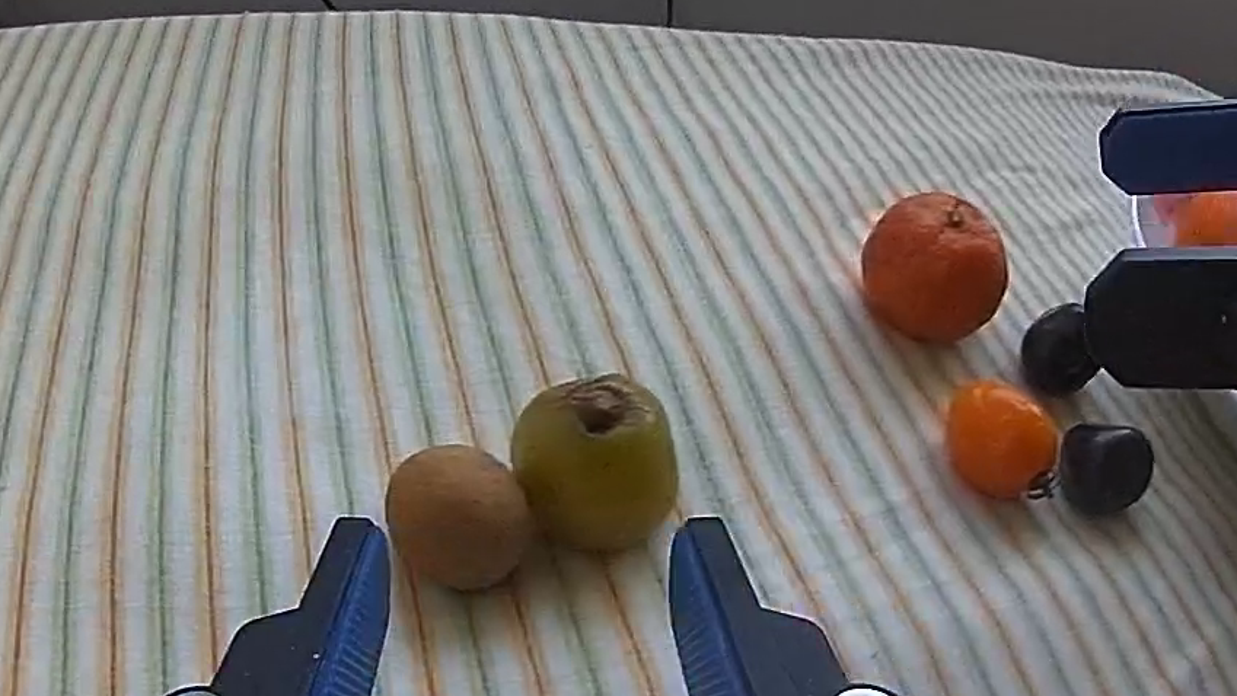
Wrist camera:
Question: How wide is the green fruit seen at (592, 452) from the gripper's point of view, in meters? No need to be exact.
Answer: The real width of the green fruit seen at (592, 452) is roughly 0.03m.

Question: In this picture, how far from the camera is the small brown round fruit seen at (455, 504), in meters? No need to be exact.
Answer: The small brown round fruit seen at (455, 504) is at a depth of 0.15m.

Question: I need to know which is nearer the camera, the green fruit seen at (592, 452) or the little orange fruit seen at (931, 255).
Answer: In this photo, of the green fruit seen at (592, 452) and the little orange fruit seen at (931, 255), the one closer to the camera is the green fruit.

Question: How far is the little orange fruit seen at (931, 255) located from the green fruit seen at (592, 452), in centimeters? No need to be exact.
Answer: The actual distance between the little orange fruit seen at (931, 255) and the green fruit seen at (592, 452) is close to 11cm.

